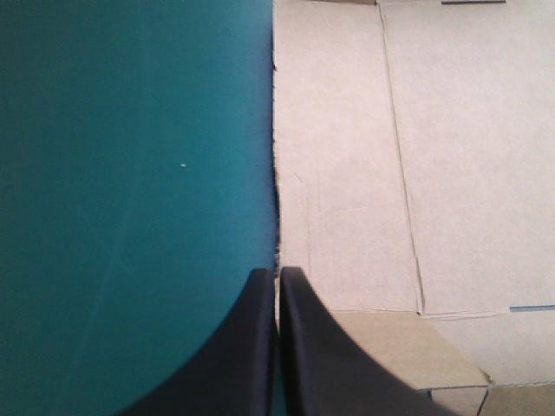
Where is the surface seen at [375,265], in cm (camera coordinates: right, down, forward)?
(7.2, 5.6, 30.4)

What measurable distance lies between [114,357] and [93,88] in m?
0.217

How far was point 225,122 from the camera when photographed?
350 mm

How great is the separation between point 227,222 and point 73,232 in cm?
11.0

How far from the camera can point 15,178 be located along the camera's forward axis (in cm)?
32.6

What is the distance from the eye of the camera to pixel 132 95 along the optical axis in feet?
1.184

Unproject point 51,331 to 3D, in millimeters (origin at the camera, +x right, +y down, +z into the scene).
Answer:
(-144, 94, 281)

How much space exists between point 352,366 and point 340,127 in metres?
0.293

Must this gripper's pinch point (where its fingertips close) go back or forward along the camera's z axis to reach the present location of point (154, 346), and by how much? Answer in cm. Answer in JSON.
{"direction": "forward", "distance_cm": 15.8}

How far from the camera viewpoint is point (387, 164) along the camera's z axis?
0.338 metres

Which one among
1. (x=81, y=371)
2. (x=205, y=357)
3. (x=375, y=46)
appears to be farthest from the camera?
(x=375, y=46)

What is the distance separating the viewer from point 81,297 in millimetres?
290

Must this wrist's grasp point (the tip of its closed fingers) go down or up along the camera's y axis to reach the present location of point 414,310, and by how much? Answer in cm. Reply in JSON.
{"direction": "down", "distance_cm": 5.2}

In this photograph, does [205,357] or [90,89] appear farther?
[90,89]

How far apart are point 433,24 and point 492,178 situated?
158mm

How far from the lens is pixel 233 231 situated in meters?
0.313

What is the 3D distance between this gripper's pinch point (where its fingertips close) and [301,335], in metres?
0.039

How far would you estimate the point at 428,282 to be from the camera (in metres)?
0.299

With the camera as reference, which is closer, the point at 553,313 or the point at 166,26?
the point at 553,313

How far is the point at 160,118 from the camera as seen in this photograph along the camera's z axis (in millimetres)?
351

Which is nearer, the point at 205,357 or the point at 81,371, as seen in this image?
the point at 205,357

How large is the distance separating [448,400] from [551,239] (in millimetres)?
141

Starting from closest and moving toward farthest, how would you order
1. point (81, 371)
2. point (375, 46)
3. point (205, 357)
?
point (205, 357)
point (81, 371)
point (375, 46)

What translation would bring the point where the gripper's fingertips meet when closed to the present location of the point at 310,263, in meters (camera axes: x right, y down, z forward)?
(0.025, 0.023, 0.185)

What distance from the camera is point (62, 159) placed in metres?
0.333

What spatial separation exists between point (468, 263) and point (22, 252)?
12.29 inches

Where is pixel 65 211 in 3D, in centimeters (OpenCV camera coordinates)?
(-15.2, 1.8, 31.6)
